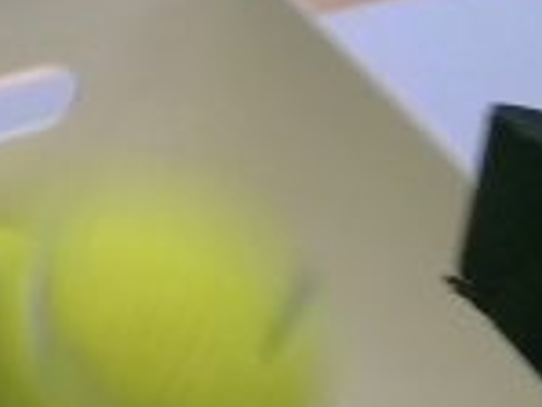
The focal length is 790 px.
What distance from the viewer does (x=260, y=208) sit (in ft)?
0.860

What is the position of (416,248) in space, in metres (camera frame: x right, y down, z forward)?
(0.035, 0.011, 0.206)

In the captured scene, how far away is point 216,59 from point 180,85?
18 mm

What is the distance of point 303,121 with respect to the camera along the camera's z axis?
229 millimetres

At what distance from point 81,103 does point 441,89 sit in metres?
0.234

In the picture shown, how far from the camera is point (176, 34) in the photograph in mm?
245

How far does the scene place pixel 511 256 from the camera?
0.102 meters

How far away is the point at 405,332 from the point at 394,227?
0.100ft

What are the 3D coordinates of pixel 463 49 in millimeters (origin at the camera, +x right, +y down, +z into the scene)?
(101, -84, 460)

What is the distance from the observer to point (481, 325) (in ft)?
0.650

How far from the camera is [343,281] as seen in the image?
23.7cm

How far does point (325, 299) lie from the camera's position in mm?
246

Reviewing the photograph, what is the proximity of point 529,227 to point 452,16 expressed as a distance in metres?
0.402

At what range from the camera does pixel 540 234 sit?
0.097 metres

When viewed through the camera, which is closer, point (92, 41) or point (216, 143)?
point (92, 41)

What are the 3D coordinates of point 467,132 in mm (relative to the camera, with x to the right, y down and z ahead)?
(94, -35, 417)

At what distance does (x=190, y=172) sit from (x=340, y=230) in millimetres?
73

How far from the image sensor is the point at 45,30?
0.744 ft
